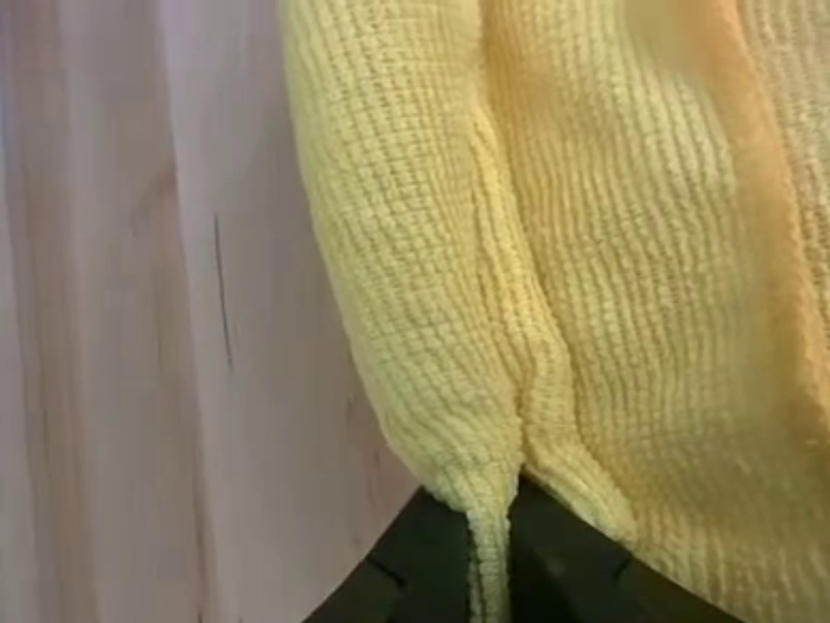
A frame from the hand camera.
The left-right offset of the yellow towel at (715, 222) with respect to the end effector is 2.8 centimeters right.
